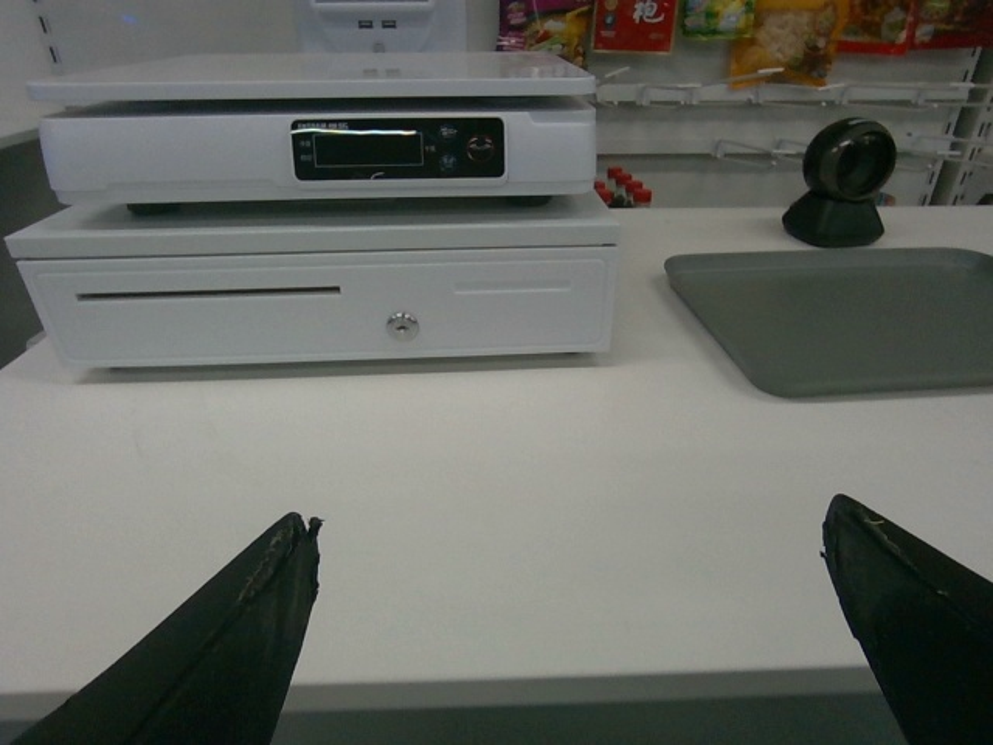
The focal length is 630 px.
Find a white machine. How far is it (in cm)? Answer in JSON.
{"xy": [214, 128], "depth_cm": 39.7}
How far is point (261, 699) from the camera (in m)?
0.083
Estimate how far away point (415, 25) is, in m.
0.696
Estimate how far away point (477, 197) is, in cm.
48.9
